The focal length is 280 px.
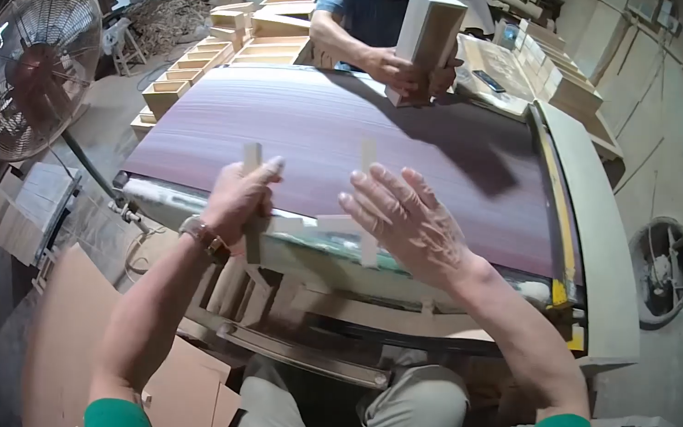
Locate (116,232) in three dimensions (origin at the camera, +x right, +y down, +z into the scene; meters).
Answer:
(-1.259, 0.089, 1.204)

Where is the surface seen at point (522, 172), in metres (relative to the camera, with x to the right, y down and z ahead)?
(0.404, -0.096, 0.536)

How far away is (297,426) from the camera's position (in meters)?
0.47

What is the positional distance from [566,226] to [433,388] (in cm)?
39.4

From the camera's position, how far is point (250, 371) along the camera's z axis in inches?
24.31

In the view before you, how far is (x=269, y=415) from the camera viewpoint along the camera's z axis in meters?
0.48

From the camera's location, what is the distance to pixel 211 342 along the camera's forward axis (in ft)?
3.17

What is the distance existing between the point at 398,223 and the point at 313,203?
249 mm

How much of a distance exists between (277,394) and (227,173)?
51.3 centimetres

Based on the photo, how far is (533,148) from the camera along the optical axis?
58.7 centimetres

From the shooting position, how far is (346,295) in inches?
22.71

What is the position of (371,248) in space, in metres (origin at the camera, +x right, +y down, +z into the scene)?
(0.036, 0.041, 0.329)

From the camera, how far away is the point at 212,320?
72.5 centimetres

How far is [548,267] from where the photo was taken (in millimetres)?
417

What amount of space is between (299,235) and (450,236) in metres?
0.25

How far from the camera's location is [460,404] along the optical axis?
0.916ft

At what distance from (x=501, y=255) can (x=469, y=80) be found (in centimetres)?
89.5

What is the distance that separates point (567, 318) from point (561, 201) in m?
0.23
